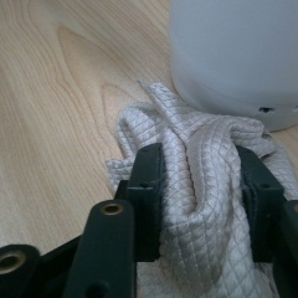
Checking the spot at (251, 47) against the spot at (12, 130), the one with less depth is the spot at (251, 47).
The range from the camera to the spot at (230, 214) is 0.076m.
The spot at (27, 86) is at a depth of 0.150m.
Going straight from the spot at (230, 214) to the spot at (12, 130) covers 0.112m.
